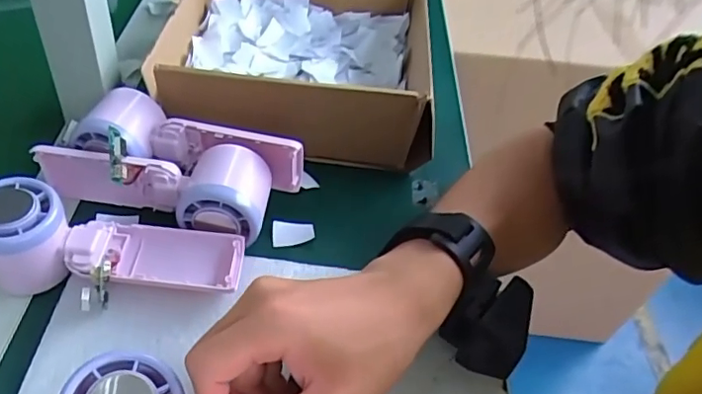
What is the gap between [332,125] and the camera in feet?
1.406

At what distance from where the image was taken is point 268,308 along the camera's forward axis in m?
0.233

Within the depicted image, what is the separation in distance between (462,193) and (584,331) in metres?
0.982

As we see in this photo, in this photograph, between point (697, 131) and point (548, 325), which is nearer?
point (697, 131)

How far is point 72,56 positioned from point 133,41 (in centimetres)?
18.4

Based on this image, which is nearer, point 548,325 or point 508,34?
point 508,34

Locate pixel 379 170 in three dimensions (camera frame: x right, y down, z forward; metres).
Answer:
(0.021, -0.021, 0.458)

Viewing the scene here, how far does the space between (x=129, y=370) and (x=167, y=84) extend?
0.770 ft

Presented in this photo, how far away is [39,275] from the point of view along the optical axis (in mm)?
322

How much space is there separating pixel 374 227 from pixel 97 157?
203 mm

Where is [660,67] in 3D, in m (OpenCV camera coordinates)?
(0.178, -0.075, 0.355)

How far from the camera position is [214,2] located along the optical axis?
20.76 inches

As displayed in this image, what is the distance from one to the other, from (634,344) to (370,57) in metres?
1.062

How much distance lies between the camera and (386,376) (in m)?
0.253

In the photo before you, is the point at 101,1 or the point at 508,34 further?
the point at 508,34

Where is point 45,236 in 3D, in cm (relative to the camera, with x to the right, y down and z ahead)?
(-18.1, 2.3, 30.7)

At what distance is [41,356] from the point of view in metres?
0.290

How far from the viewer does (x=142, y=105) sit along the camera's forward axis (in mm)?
405

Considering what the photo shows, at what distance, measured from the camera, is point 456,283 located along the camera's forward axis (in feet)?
0.990

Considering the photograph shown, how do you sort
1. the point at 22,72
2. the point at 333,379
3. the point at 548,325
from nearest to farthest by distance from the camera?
the point at 333,379
the point at 22,72
the point at 548,325

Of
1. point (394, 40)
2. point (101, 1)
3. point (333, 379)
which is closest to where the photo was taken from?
point (333, 379)

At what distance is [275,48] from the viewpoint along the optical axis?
1.735 ft

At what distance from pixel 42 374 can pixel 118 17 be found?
538 mm
